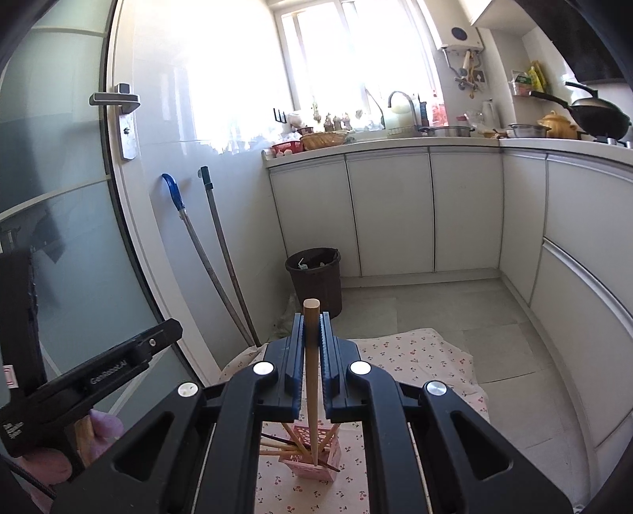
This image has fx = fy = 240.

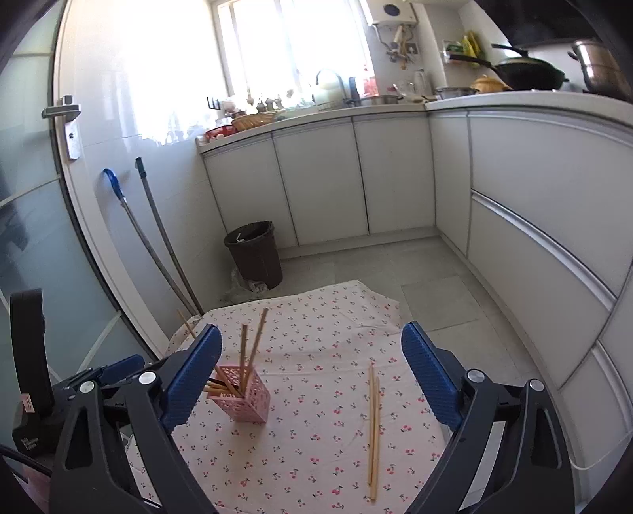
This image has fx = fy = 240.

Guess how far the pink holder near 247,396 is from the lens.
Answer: 33.5 centimeters
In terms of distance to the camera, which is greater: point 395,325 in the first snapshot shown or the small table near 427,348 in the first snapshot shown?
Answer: Point 395,325 in the first snapshot shown
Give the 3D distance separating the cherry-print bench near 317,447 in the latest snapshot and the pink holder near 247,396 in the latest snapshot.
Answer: 14.5 centimeters
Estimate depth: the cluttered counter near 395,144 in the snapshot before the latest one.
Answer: 97.4 centimeters
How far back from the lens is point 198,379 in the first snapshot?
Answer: 50.1 centimeters
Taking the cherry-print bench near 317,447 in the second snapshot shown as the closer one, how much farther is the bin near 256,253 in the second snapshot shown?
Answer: 78.9 centimeters
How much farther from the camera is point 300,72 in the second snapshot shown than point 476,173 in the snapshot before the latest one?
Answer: 47.7 centimeters
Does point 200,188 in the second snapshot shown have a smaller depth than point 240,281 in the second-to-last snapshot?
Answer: No
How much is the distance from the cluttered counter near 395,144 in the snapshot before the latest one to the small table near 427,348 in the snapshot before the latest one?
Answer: 87.4 centimeters
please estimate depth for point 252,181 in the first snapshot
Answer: 104.8 centimeters
